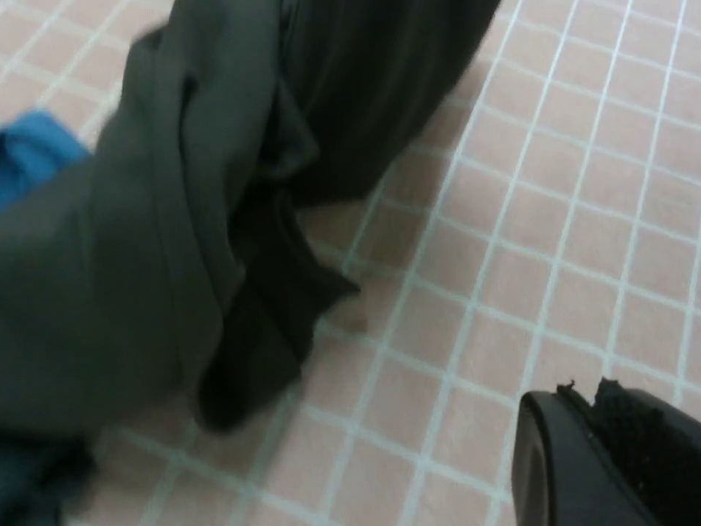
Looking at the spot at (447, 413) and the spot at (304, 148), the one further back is the spot at (447, 413).
